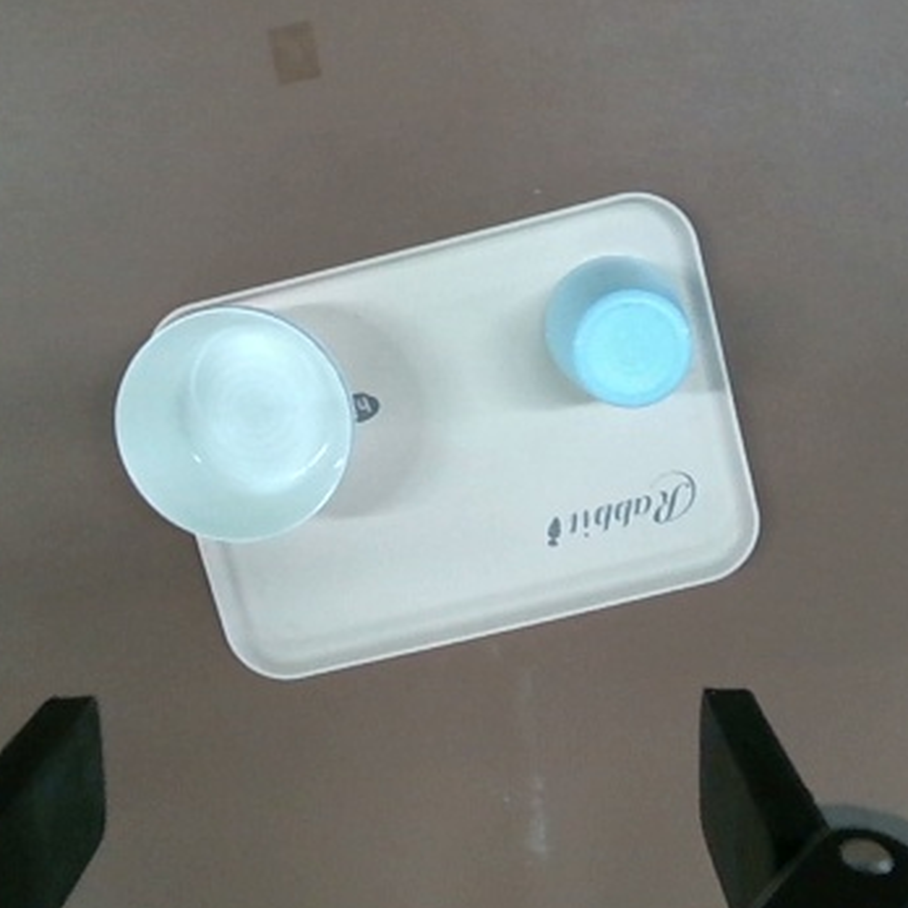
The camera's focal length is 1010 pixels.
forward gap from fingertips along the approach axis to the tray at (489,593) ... 39.7cm
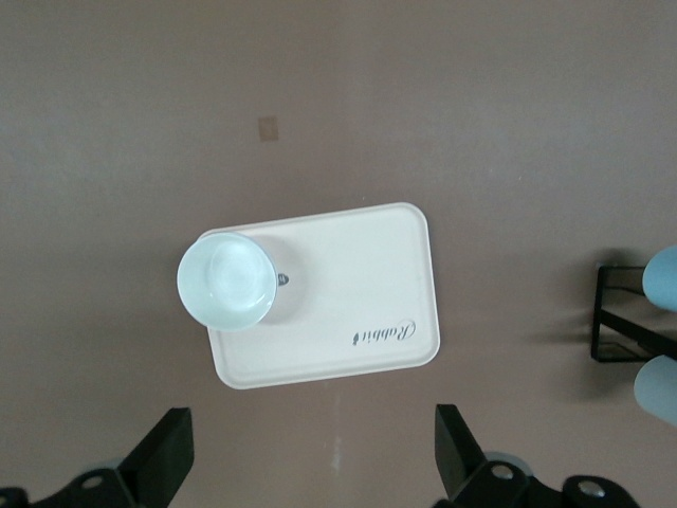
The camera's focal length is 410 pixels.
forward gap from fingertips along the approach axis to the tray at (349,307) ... 38.1cm
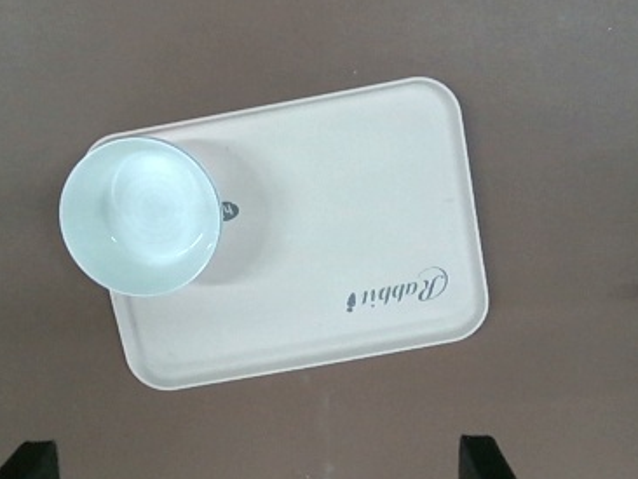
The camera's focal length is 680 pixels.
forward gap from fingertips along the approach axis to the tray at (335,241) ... 39.0cm
